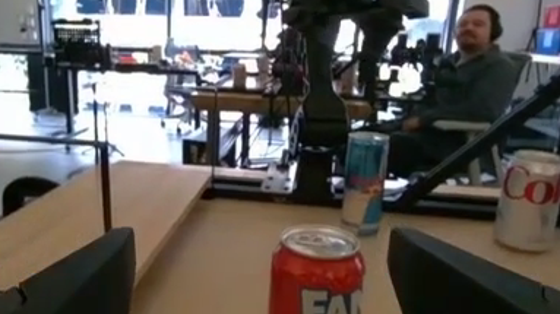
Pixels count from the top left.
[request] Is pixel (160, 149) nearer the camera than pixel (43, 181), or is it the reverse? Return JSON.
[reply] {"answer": "pixel (43, 181)"}
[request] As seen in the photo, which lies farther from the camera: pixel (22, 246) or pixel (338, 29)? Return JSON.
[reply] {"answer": "pixel (338, 29)"}
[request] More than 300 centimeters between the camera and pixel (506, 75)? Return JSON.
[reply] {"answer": false}
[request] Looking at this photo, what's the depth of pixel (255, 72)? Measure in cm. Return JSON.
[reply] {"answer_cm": 232}
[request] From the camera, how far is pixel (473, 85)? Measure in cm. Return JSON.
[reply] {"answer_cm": 211}
